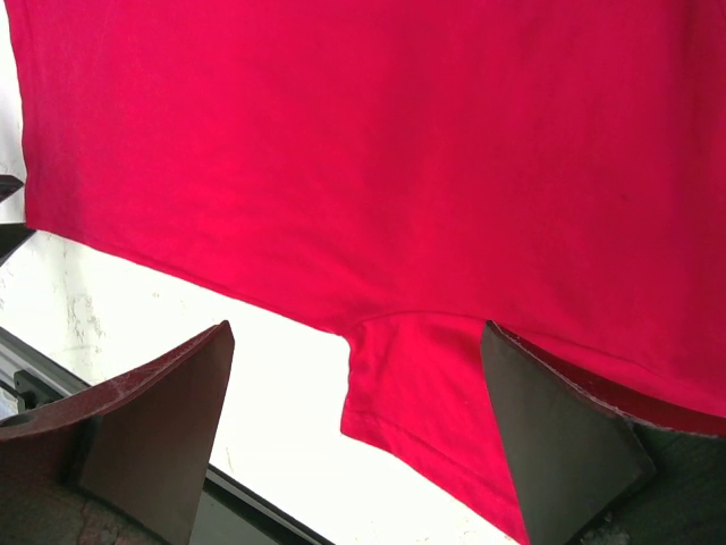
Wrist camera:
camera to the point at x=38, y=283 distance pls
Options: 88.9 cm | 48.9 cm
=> 48.9 cm
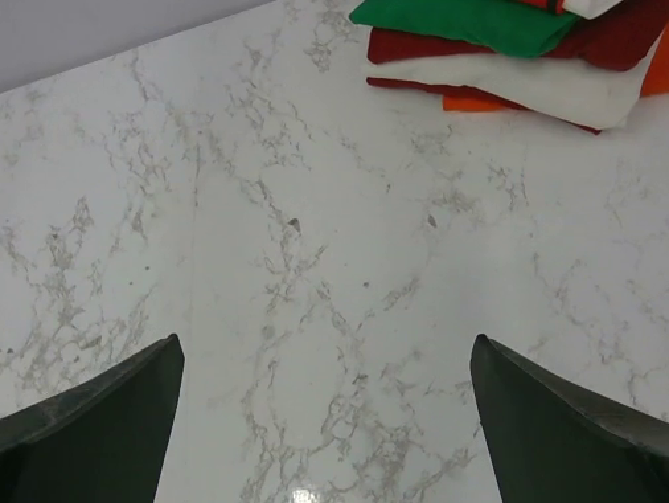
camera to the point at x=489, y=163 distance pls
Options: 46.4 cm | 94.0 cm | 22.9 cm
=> 46.4 cm
